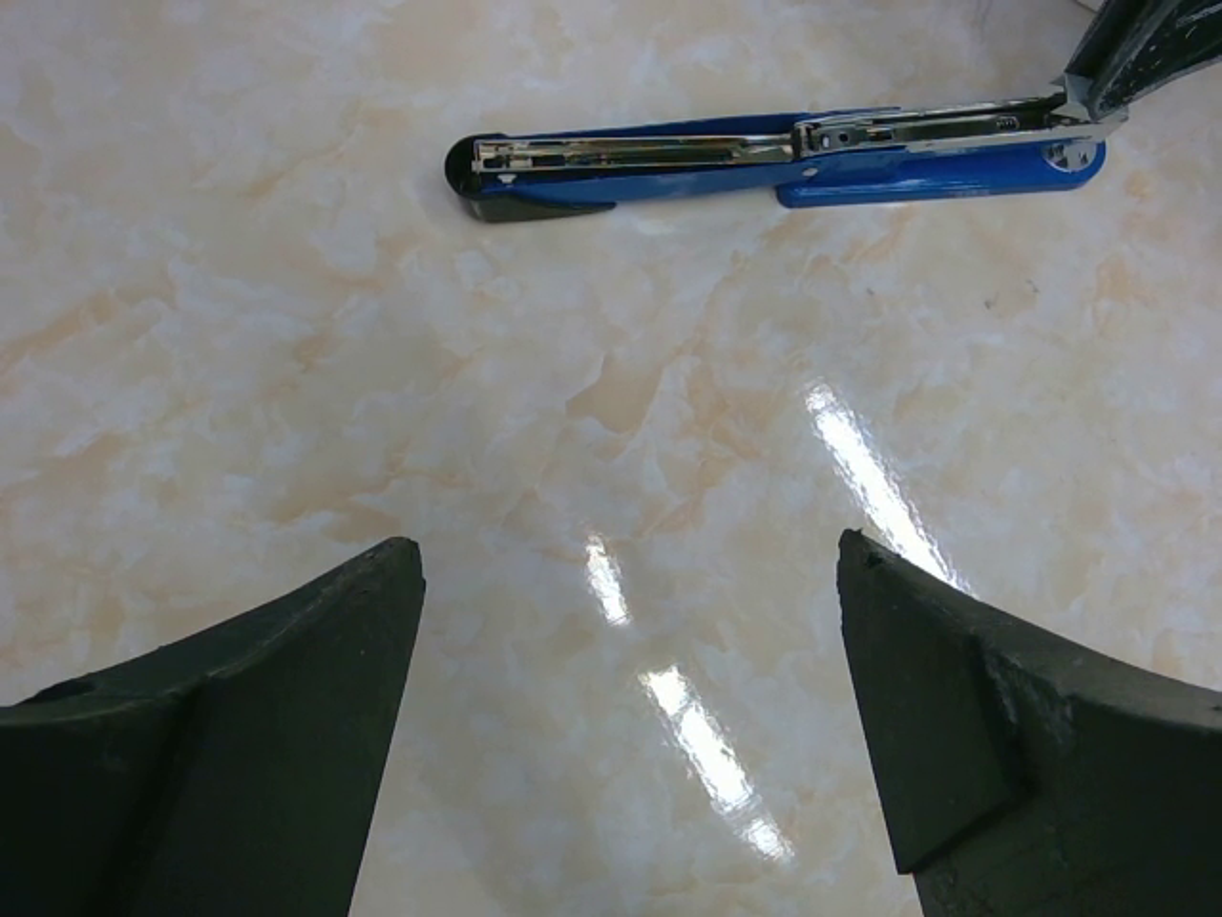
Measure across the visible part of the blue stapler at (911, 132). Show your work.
Physical size ≈ 26.9 cm
Endpoints: (494, 221), (1178, 76)
Size in pixels = √((1178 - 494)² + (221 - 76)²) = 699 px
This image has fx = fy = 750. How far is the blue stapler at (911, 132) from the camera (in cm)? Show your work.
Depth = focal length × physical size / size in pixels = 750 × 26.9 / 699 = 28.9 cm
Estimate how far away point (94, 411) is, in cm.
28.6
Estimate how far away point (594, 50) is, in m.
0.325
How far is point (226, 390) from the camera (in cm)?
29.2
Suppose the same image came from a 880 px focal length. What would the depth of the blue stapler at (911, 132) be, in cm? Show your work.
Depth = focal length × physical size / size in pixels = 880 × 26.9 / 699 = 33.9 cm
